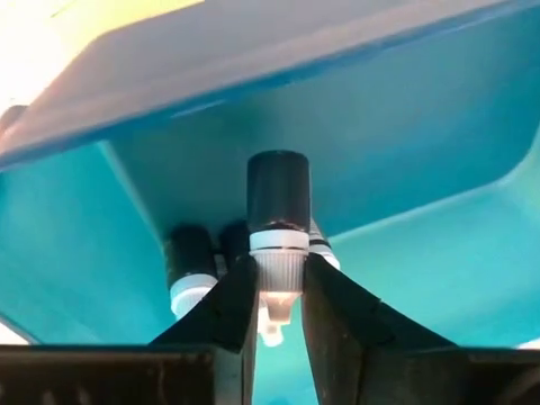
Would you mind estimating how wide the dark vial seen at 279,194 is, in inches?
0.8 in

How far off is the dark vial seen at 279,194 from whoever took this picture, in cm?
10.7 cm

